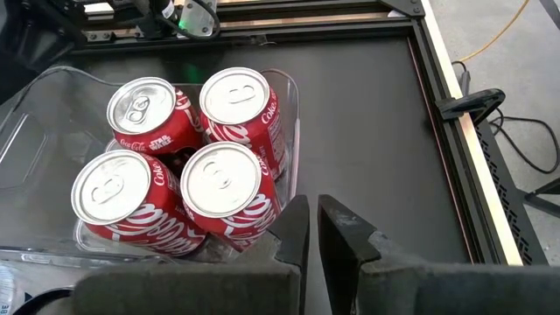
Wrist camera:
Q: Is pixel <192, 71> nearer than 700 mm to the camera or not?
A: yes
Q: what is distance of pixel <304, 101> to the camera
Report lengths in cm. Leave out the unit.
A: 38.9
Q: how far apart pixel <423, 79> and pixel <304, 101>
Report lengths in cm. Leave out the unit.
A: 16.8
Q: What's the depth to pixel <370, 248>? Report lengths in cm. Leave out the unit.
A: 6.5
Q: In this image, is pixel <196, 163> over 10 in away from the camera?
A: no
